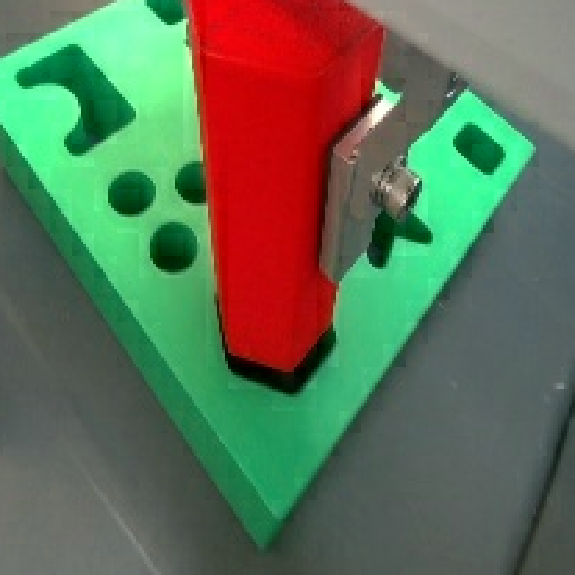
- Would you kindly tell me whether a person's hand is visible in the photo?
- No, there is no person's hand visible in the photo.
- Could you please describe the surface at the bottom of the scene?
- It is a plain, dark grey surface with some faint light marks and a dark line on the right.
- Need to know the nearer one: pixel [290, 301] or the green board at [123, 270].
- Pixel [290, 301]
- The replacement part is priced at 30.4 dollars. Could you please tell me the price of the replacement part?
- The replacement part is priced at 30.4 dollars.
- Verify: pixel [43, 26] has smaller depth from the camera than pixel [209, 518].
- No
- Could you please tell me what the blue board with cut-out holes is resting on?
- The board with cut-out holes is actually green, and it is resting on a grey surface.
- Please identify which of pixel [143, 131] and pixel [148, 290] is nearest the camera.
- Pixel [148, 290]
